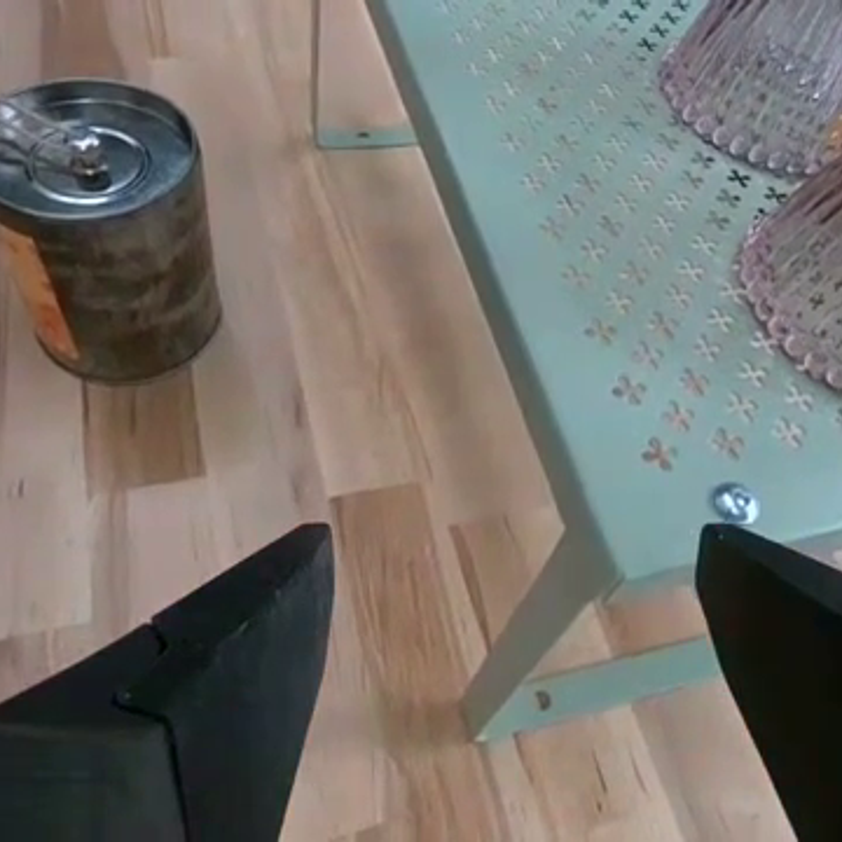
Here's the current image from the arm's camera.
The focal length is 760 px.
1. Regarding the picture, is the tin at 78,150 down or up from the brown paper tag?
up
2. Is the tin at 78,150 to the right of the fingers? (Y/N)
N
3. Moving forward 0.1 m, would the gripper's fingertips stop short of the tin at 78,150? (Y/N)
Y
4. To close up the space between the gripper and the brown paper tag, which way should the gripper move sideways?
left
